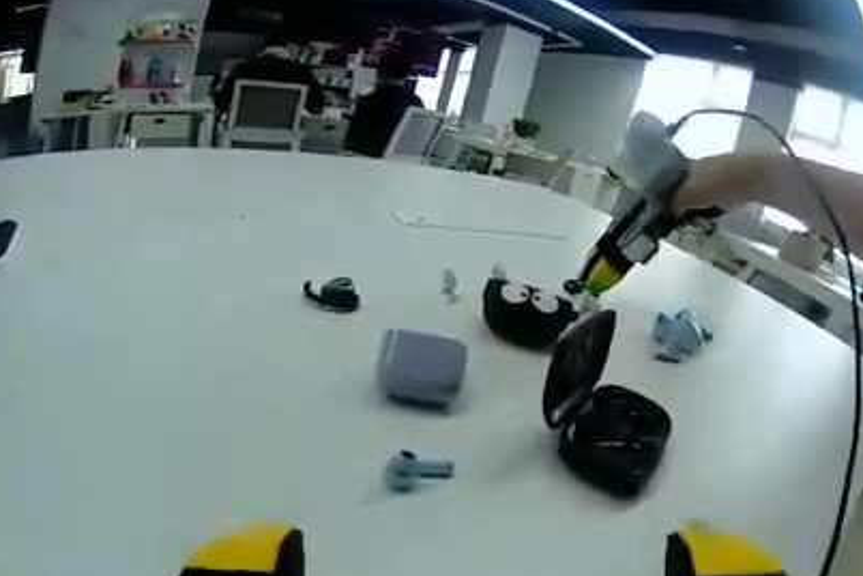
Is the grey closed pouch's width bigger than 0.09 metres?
No
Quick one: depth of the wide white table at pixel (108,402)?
0.168 metres or so.
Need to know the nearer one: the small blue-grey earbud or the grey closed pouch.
The small blue-grey earbud sits closer.
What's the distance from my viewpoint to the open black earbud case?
Around 0.238 metres.
